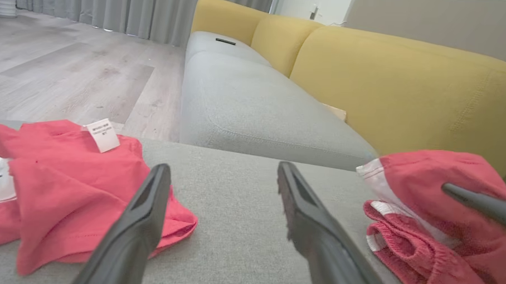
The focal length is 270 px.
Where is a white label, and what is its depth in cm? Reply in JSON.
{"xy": [101, 129], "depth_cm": 29.7}
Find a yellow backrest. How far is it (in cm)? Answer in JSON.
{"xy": [428, 96], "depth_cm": 74.5}
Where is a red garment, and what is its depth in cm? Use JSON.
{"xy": [463, 265], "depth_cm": 25.1}
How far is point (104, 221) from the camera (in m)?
0.233
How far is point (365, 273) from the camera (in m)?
0.061
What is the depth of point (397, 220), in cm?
29.6
